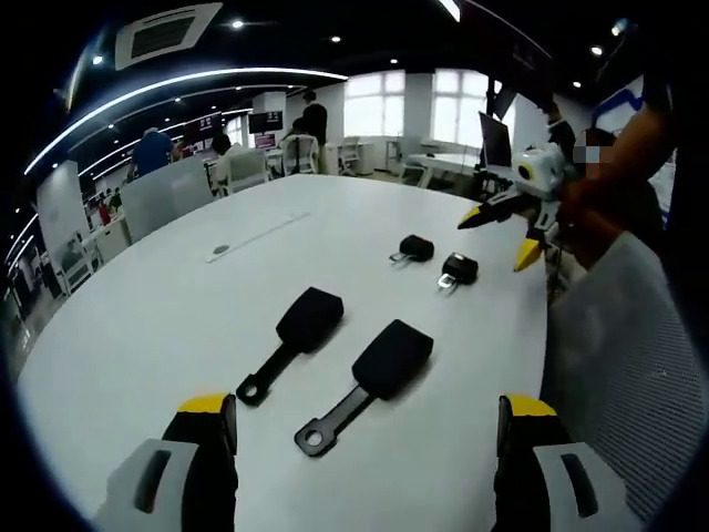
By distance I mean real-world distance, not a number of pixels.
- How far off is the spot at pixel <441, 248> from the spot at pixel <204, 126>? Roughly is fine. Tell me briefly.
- About 362 centimeters, straight-line.
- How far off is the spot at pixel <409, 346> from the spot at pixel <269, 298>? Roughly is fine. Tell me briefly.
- About 20 centimeters, straight-line.
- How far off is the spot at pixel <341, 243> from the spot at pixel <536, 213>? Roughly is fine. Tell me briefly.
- About 35 centimeters, straight-line.
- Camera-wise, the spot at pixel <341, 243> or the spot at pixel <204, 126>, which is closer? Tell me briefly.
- The spot at pixel <341, 243> is closest.
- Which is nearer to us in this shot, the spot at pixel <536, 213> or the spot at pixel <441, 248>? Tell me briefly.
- The spot at pixel <536, 213> is in front.
